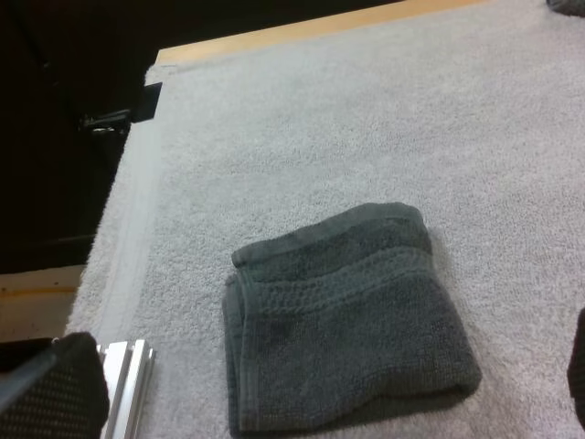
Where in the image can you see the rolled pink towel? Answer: not in this picture
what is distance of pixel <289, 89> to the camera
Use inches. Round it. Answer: 22in
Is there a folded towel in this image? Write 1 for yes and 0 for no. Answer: 1
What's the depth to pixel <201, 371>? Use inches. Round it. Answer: 14in
